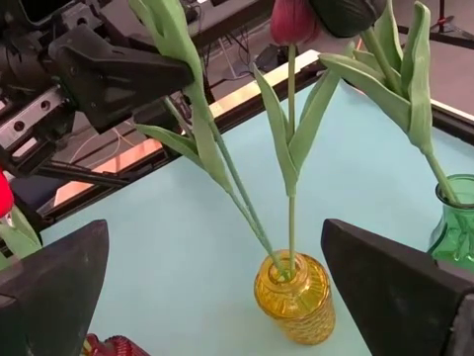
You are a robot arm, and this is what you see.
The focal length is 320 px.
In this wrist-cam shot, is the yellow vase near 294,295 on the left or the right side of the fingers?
right
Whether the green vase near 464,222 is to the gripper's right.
yes
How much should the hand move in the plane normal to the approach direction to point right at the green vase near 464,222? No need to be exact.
21 centimetres right, then 7 centimetres down
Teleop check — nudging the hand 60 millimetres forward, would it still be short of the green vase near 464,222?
yes
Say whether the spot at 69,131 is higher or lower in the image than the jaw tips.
higher
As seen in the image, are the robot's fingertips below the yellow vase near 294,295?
no
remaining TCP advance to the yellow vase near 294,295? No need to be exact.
14 centimetres
